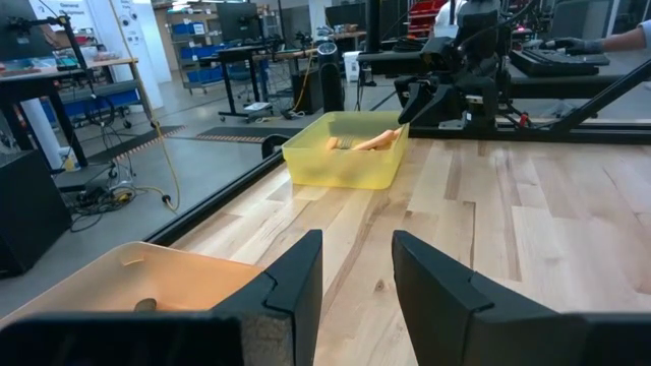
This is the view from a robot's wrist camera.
Operator: which way to nudge the arm for the yellow tray located at [321, 167], left or right
Format: JSON
Robot: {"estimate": "left"}
Operator: Robot, how far forward along the tool axis is the yellow tray located at [321, 167] from your fingertips, in mm? Format: JSON
Robot: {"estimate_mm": 410}
